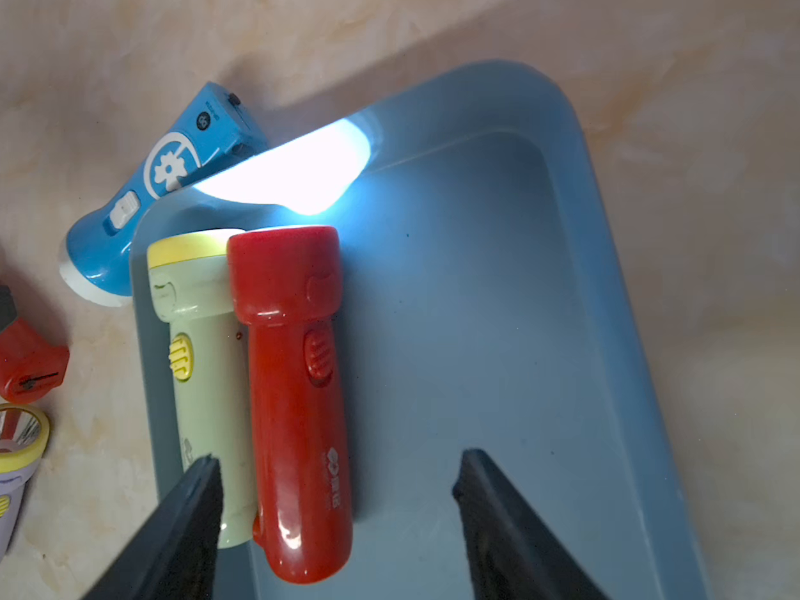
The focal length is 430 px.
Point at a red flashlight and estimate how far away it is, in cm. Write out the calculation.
Pixel: (285, 267)
Opposite edges: (252, 409), (343, 401)
Span in the image = sqrt((343 - 252)^2 + (409 - 401)^2) = 91 px
Physical span: about 3.6 cm
Distance = focal length * physical span / span in the image = 430 * 3.6 / 91 = 17.0 cm
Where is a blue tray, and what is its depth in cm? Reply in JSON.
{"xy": [490, 347], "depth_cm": 16.4}
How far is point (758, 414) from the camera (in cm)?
12.7
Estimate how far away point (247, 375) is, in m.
0.18
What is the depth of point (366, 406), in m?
0.19
